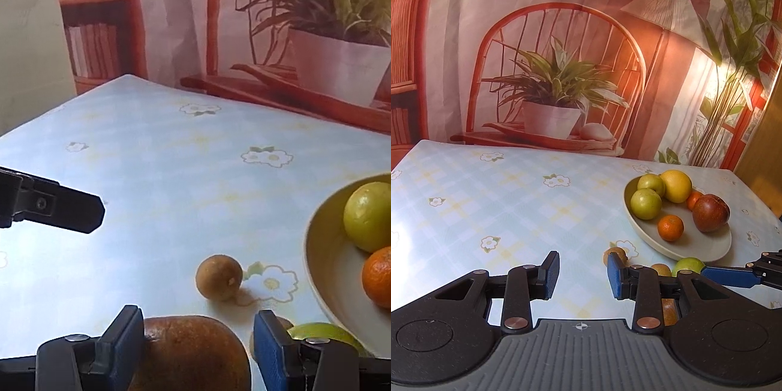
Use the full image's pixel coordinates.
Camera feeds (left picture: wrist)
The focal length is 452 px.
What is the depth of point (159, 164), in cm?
40.5
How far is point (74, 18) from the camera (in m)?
0.72
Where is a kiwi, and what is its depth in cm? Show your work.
Position in the image: (219, 277)
Edge pixels: (213, 302), (224, 255)
Size in pixels = sqrt((224 - 213)**2 + (302 - 255)**2) = 48 px
Real size ~ 2.8 cm
Distance from the camera = focal length * real size / size in pixels = 452 * 2.8 / 48 = 26.4 cm
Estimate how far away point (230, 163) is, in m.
0.40
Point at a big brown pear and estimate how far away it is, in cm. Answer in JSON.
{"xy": [189, 384], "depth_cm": 11.8}
